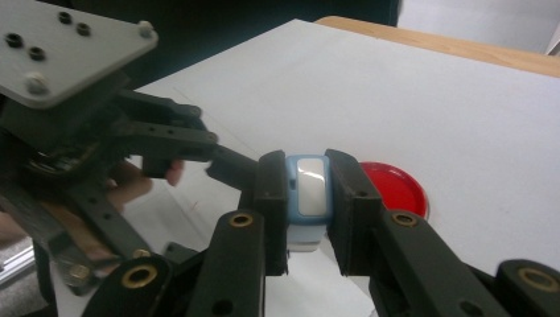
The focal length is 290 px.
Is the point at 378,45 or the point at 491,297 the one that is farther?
the point at 378,45

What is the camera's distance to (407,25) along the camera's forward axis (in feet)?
5.211

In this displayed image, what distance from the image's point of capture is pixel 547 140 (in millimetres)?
251

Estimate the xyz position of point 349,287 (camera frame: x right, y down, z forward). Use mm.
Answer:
(46, 85, 188)

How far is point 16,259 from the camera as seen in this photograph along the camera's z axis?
3.686 feet

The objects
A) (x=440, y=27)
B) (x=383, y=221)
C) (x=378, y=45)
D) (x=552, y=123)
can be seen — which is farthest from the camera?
(x=440, y=27)

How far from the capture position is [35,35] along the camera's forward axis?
0.108 meters

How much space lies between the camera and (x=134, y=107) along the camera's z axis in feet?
0.542

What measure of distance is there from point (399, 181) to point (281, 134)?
5.38 inches

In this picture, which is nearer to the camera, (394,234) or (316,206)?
(394,234)

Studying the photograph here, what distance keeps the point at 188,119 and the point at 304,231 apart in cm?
11.6

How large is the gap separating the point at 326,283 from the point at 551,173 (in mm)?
201

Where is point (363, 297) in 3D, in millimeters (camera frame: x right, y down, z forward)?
(54, 89, 182)

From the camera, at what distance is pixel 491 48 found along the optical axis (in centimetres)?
42.1

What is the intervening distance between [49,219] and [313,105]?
0.285m

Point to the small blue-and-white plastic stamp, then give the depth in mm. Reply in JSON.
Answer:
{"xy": [311, 192], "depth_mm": 89}

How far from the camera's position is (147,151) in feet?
0.523

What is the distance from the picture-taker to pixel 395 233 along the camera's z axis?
0.065m
